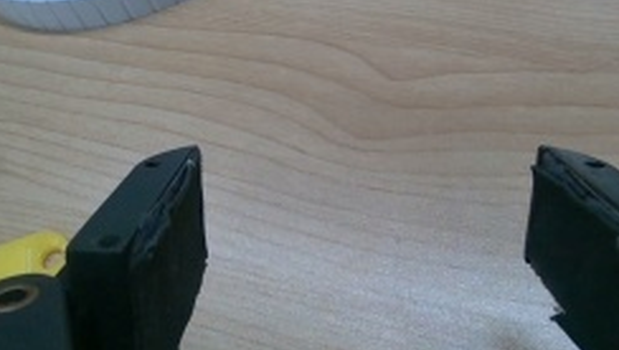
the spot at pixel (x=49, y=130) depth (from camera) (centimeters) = 20
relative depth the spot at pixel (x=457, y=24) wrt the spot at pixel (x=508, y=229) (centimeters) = 4
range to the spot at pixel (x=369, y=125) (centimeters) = 17
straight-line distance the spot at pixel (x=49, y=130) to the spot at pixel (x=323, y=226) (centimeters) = 11
